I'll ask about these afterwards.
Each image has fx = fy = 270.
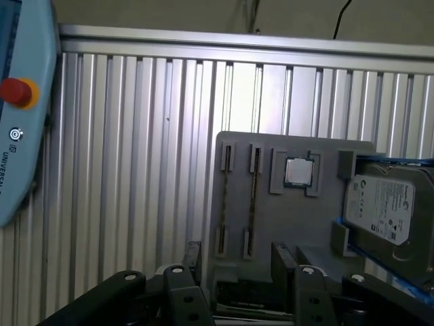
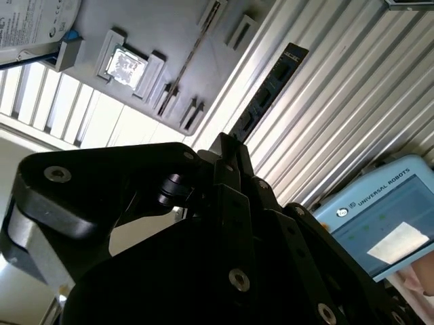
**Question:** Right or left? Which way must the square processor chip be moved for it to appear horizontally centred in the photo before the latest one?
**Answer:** Left

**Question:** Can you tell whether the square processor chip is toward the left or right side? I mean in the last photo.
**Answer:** Left

